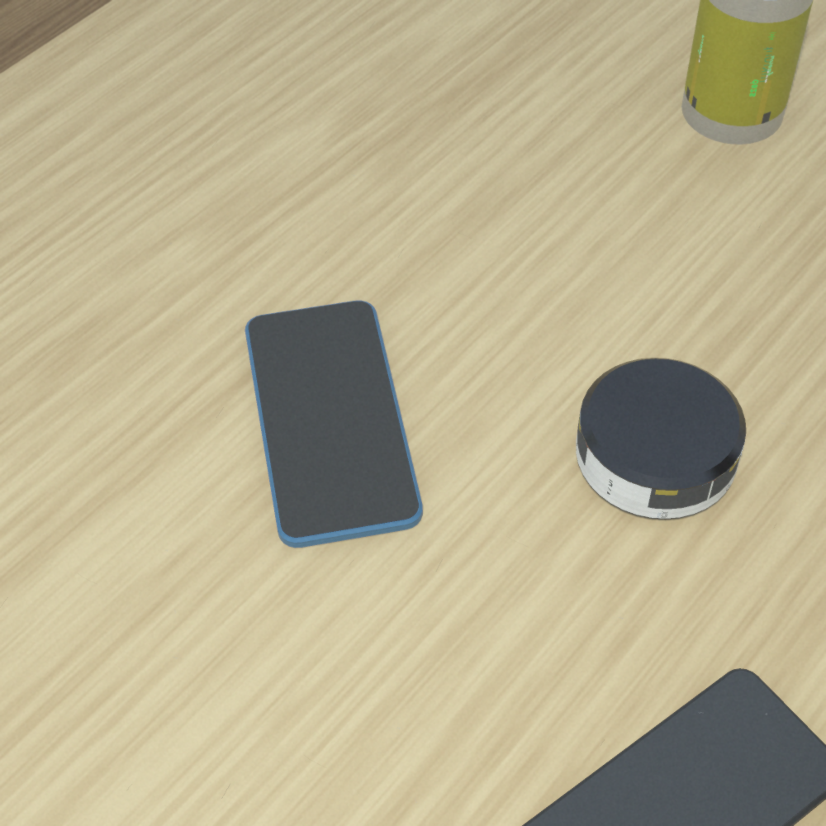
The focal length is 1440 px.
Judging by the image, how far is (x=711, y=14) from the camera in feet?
2.793

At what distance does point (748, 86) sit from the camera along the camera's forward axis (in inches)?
34.35

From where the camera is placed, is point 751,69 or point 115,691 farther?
point 751,69

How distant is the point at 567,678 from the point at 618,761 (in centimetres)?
5.0

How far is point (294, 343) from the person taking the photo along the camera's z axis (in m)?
0.802

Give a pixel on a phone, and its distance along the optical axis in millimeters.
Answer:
(331,424), 767 millimeters

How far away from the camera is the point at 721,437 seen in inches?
28.59

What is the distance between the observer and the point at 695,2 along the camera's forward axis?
0.998 meters

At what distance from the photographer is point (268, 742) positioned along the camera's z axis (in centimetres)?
66.6

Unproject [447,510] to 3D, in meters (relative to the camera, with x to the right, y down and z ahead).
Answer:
(0.018, 0.050, 0.743)

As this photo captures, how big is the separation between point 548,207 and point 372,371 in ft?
0.560

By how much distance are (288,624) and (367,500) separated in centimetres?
7.7

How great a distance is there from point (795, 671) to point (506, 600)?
142 mm

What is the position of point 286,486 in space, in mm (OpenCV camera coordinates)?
(-66, 38, 743)

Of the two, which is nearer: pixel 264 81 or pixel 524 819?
pixel 524 819

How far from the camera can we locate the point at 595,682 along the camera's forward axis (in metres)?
0.683

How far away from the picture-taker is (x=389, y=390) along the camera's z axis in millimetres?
781

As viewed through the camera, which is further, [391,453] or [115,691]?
[391,453]
